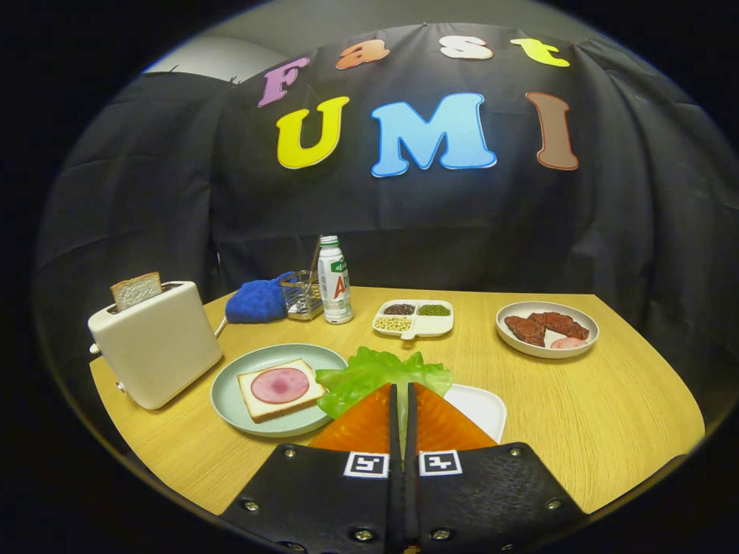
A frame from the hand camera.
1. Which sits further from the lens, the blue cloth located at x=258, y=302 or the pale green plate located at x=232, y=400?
the blue cloth
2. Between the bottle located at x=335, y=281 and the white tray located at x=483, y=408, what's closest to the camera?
the white tray
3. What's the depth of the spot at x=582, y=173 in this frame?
46.3 cm
